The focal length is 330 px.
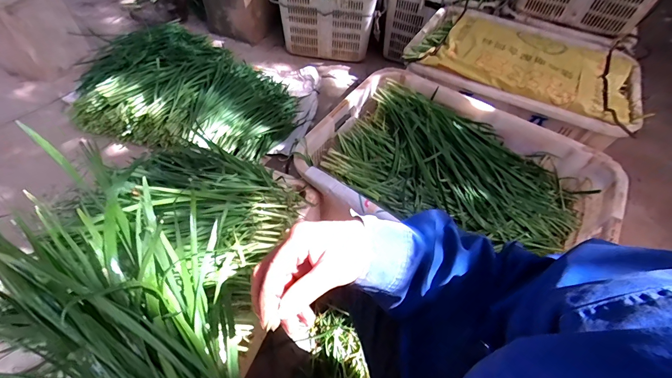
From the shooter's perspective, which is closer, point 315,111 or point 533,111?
point 533,111

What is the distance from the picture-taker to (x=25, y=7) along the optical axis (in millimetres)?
1196

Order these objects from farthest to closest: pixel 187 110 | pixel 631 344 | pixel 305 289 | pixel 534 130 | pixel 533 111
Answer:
pixel 187 110 > pixel 533 111 > pixel 534 130 > pixel 305 289 > pixel 631 344

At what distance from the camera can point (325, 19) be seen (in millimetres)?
1409

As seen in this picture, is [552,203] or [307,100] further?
[307,100]

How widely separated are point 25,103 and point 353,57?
1.406 meters

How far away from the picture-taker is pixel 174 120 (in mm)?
1088

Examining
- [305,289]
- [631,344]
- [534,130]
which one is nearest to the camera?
[631,344]

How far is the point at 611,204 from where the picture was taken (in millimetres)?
741

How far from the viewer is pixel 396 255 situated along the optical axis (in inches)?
12.50

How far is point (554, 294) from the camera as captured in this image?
0.778ft

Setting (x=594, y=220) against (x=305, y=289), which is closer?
(x=305, y=289)

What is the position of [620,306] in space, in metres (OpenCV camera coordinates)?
(0.168, 0.070, 0.194)

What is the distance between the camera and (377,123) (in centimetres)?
90.5

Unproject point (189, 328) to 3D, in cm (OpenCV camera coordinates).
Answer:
(-14.0, 13.3, 31.2)

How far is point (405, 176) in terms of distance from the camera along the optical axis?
0.793 m

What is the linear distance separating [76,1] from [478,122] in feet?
7.041

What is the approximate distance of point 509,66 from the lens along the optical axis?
95.8 centimetres

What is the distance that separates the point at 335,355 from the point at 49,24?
62.69 inches

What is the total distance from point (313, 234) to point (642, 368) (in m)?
0.225

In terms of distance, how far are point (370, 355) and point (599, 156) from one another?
746mm

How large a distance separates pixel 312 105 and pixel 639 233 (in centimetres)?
129.8

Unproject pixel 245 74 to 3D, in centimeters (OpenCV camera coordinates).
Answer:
(-34.8, -44.0, 125.9)
